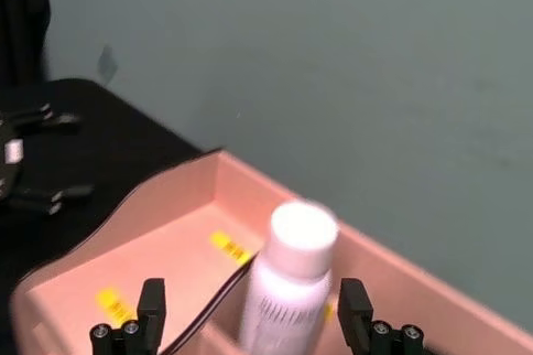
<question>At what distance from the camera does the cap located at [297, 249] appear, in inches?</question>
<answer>8.1 inches</answer>
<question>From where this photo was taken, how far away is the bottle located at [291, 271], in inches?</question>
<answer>8.4 inches</answer>
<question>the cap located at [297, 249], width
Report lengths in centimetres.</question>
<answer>3.1 centimetres</answer>
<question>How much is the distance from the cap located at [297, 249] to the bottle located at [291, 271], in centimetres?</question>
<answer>1.5 centimetres</answer>
